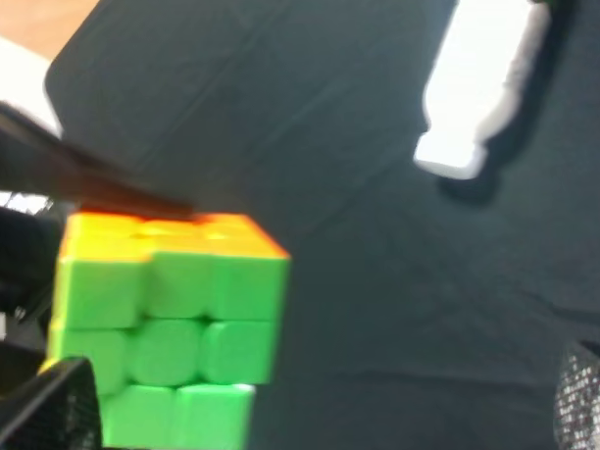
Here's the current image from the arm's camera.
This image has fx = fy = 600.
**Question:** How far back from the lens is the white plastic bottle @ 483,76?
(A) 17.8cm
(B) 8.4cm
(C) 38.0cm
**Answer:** C

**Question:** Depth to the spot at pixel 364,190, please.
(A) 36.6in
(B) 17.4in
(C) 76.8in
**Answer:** B

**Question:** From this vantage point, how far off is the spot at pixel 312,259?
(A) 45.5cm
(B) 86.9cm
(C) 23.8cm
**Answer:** A

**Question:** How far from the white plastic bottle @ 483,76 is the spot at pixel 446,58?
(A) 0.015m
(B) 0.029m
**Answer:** B

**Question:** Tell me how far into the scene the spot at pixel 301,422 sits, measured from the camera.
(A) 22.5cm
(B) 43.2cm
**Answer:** B

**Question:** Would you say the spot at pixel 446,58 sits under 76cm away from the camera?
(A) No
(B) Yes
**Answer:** B

